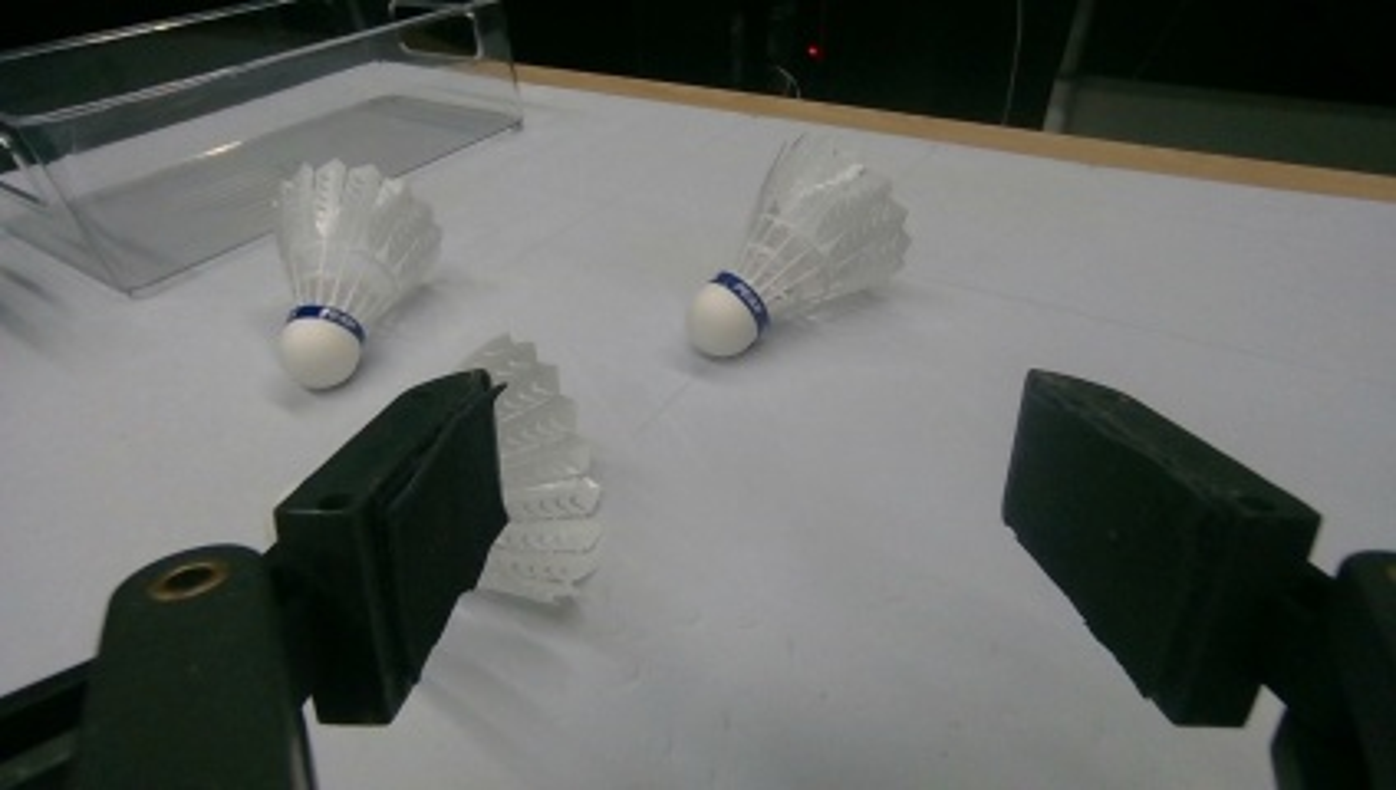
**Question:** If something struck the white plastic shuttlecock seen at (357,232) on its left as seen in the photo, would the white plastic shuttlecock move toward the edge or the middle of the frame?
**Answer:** the middle

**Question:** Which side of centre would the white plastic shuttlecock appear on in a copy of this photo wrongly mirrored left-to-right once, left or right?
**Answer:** right

